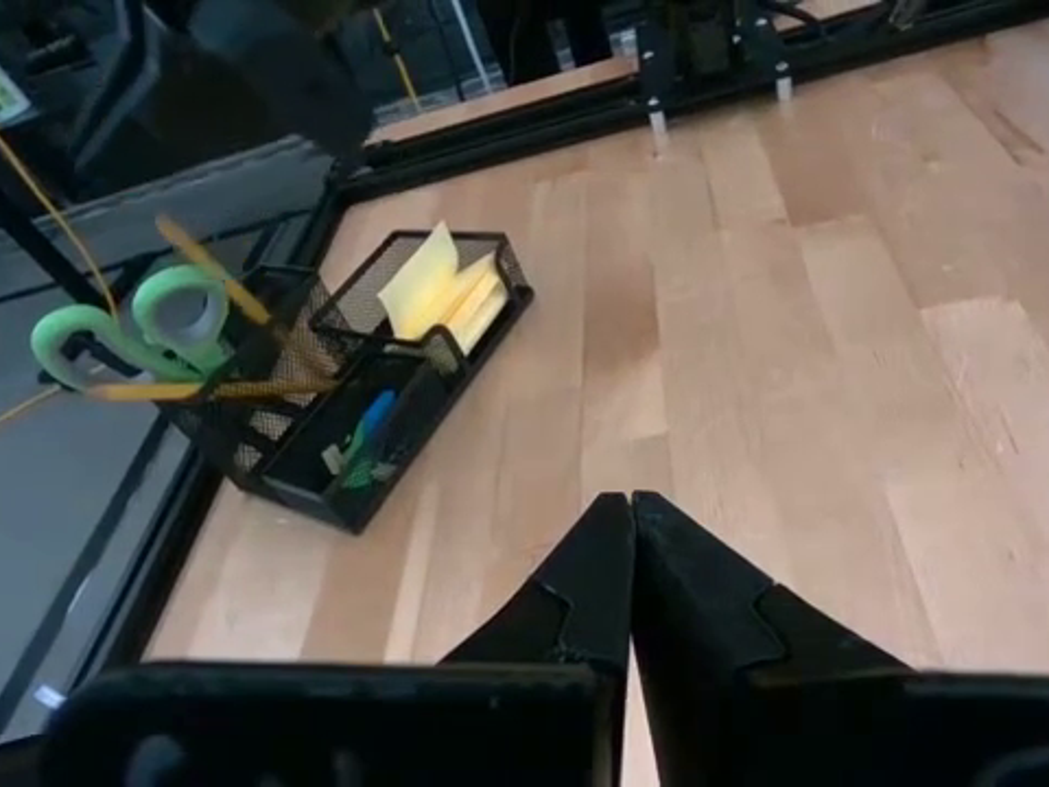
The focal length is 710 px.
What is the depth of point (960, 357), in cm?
35.1
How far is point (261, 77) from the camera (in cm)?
24.4
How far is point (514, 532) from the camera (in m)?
0.358
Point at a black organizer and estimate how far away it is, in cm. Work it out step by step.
Position in the image: (263, 429)
Edge pixels: (254, 275), (445, 415)
Span in the image = sqrt((445 - 254)^2 + (415 - 275)^2) = 237 px
Physical span: about 13.5 cm
Depth = focal length * physical span / span in the image = 710 * 13.5 / 237 = 40.4 cm
